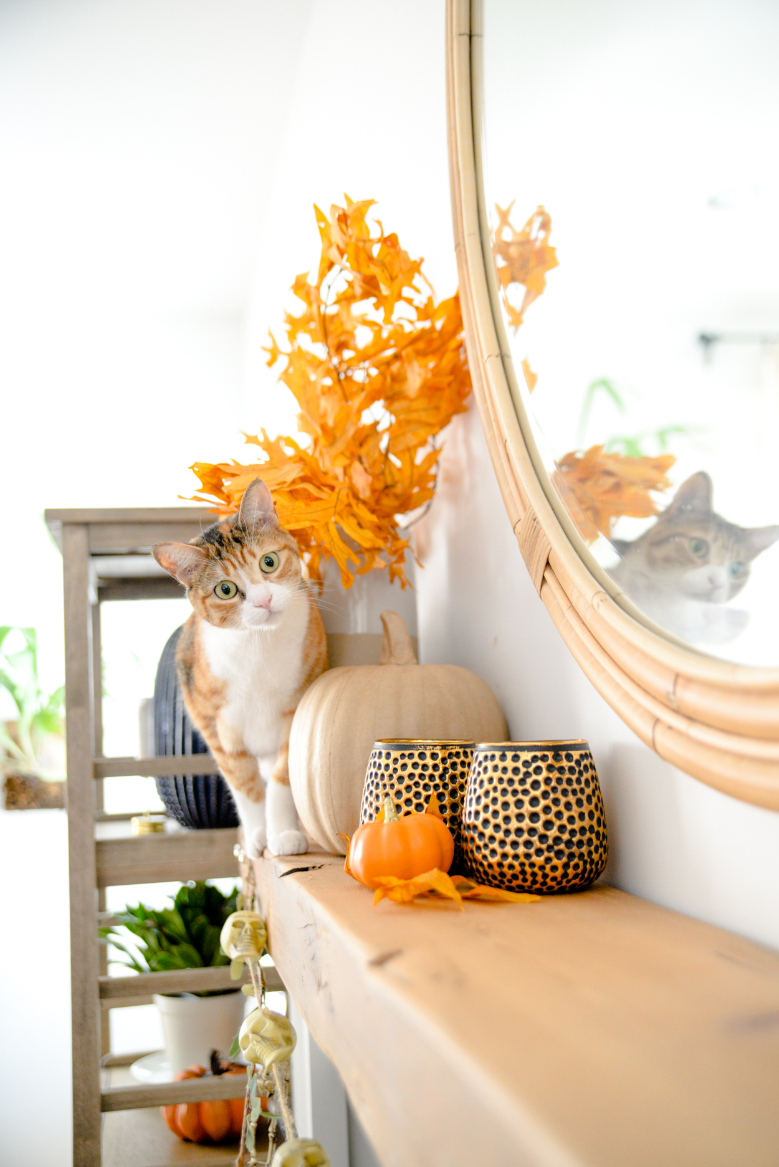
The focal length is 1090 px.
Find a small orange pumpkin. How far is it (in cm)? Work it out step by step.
Location: (399, 845)
Endpoints: (346, 859), (451, 832)
Size in pixels = sqrt((451 - 346)**2 + (859 - 832)**2) = 108 px
Real size ~ 7.8 cm
Distance = focal length * real size / size in pixels = 1090 * 7.8 / 108 = 78.7 cm
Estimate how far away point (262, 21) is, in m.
2.11
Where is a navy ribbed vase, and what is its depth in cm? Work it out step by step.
Location: (185, 741)
Endpoints: (164, 648), (205, 827)
Size in pixels = sqrt((205 - 164)**2 + (827 - 648)**2) = 184 px
Real size ~ 26.2 cm
Distance = focal length * real size / size in pixels = 1090 * 26.2 / 184 = 155.2 cm
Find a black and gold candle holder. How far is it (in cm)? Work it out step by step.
Location: (534, 816)
Endpoints: (518, 741), (550, 891)
Size in pixels = sqrt((550 - 518)**2 + (891 - 741)**2) = 153 px
Real size ~ 11.0 cm
Distance = focal length * real size / size in pixels = 1090 * 11.0 / 153 = 78.4 cm
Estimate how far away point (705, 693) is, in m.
0.69
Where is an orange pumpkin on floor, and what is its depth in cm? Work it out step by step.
Location: (208, 1112)
Endpoints: (179, 1137), (245, 1073)
Size in pixels = sqrt((245 - 179)**2 + (1137 - 1073)**2) = 92 px
Real size ~ 14.2 cm
Distance = focal length * real size / size in pixels = 1090 * 14.2 / 92 = 168.2 cm
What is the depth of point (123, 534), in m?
1.46
